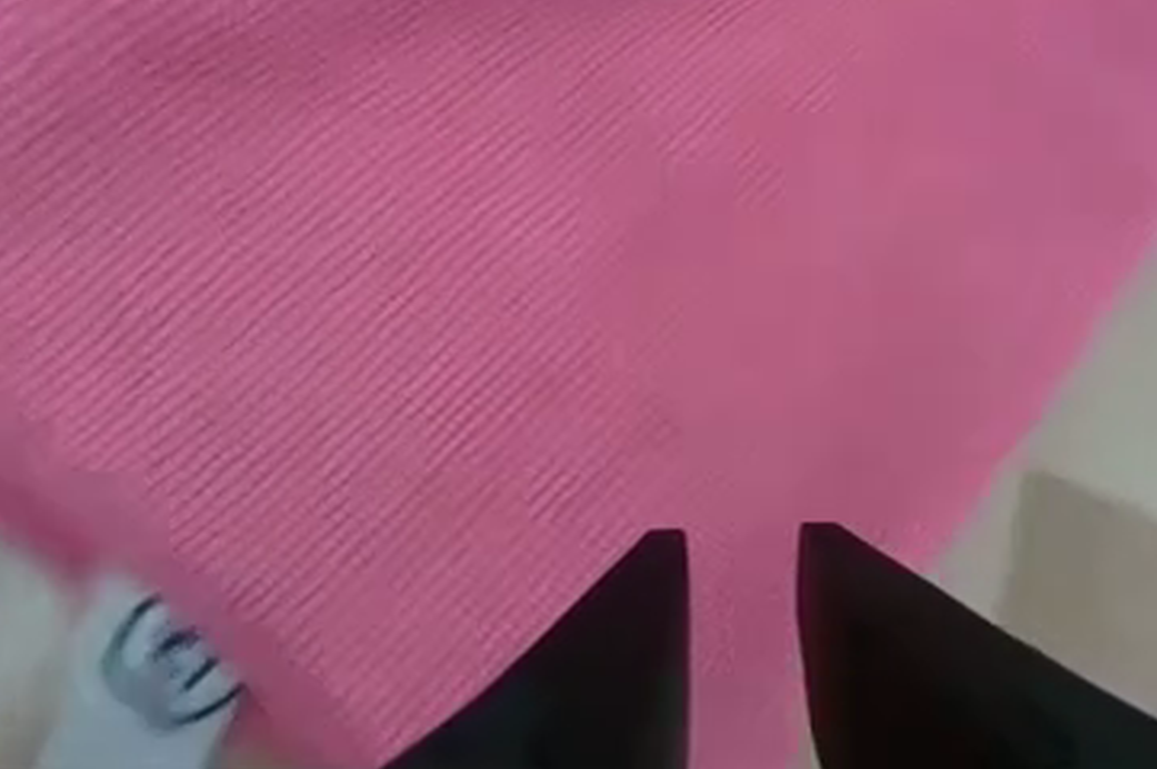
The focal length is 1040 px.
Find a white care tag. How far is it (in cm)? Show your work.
Location: (152, 700)
Edges: (67, 670), (230, 718)
Size in pixels = √((230 - 67)² + (718 - 670)²) = 170 px
Physical size ≈ 2.1 cm
Distance from the camera = focal length × physical size / size in pixels = 1040 × 2.1 / 170 = 12.8 cm
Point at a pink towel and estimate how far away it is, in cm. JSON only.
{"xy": [421, 203], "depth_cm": 14.6}
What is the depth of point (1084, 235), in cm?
18.6
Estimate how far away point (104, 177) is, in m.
0.132
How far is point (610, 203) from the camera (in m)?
0.154
